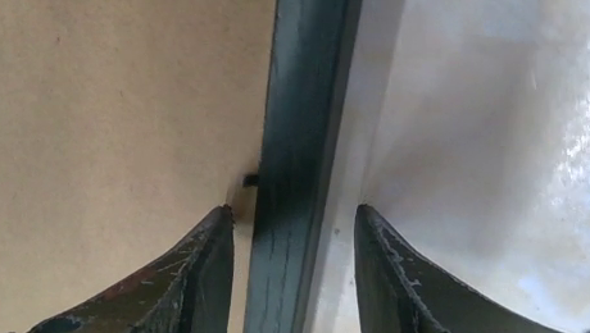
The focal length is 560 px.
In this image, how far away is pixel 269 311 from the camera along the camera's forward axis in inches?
6.77

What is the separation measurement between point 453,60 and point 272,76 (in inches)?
1.63

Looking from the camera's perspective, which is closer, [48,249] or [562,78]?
[562,78]

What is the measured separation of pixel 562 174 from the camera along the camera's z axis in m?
0.13

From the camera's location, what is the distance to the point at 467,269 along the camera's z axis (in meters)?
0.15

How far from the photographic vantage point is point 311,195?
0.477ft

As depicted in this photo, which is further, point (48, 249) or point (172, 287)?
point (48, 249)

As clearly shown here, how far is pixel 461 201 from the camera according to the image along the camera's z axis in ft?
0.45

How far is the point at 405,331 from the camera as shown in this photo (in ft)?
0.24

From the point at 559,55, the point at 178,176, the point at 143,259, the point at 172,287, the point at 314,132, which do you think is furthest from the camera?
the point at 143,259

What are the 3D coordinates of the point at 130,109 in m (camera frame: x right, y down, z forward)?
(-0.044, -0.015, 0.150)

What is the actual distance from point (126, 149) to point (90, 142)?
0.01 meters

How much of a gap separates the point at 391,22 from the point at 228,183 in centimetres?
6.2

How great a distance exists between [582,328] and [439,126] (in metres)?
0.07

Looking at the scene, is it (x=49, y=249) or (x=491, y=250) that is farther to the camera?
(x=49, y=249)

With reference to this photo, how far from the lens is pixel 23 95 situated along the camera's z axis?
0.527ft

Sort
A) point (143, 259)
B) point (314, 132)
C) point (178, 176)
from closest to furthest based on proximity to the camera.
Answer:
1. point (314, 132)
2. point (178, 176)
3. point (143, 259)

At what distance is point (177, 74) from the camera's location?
0.14 m

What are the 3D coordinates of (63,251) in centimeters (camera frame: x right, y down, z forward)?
(-7.8, 2.8, 19.0)

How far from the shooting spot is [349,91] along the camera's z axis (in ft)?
0.43

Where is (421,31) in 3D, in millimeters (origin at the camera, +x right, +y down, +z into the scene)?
(28, -30, 119)

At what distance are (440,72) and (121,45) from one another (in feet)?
0.26

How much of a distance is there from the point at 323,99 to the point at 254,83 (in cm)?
1.7
